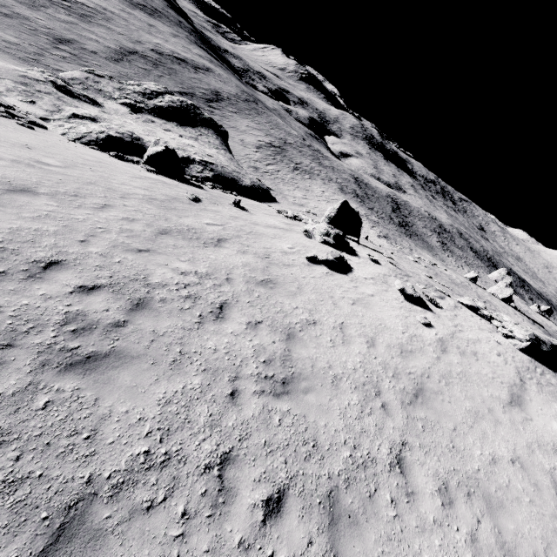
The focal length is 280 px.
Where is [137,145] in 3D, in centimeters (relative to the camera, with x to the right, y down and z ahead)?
(-1020, -963, 2020)

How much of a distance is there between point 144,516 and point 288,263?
9.47 meters

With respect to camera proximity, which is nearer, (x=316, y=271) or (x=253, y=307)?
(x=253, y=307)

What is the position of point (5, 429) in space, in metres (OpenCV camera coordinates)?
(-3.84, 2.13, 3.92)

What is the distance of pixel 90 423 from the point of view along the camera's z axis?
4434 mm

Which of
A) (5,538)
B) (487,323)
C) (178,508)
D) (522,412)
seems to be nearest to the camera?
(5,538)

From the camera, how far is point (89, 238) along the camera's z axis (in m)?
7.89

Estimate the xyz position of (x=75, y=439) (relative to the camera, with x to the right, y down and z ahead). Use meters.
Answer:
(-3.06, 2.42, 4.20)

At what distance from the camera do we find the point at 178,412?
205 inches

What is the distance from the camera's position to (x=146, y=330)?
625 cm

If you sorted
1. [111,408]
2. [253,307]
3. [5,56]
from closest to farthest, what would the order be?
[111,408]
[253,307]
[5,56]

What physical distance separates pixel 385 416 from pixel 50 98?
31861mm

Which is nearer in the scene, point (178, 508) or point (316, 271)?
point (178, 508)

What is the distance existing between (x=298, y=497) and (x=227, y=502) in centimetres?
132

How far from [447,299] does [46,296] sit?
17.2 metres

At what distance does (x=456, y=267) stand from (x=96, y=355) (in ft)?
284

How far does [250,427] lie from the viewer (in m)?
5.55

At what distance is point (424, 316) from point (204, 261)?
911cm

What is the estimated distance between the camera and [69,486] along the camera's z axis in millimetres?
3789

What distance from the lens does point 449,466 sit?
22.2 ft

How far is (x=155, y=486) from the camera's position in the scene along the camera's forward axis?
4215 mm

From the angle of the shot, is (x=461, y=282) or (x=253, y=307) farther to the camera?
(x=461, y=282)

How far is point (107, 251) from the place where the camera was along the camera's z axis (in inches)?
305
